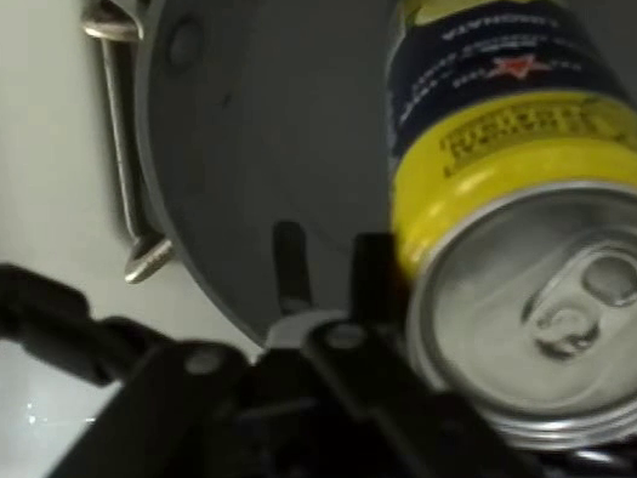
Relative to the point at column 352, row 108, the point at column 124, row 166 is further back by 0.056 m.
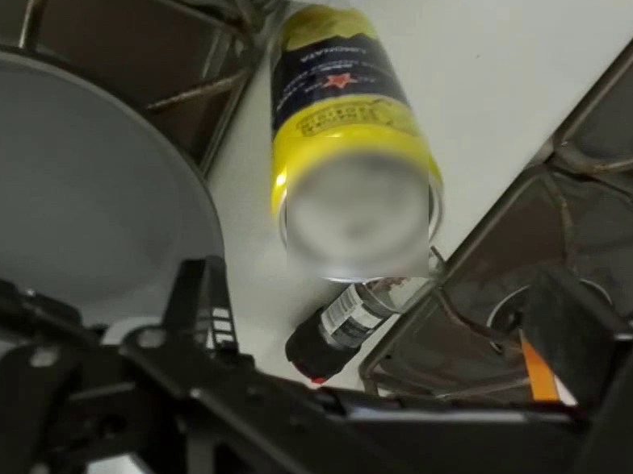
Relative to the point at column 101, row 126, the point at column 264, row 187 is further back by 0.067 m.
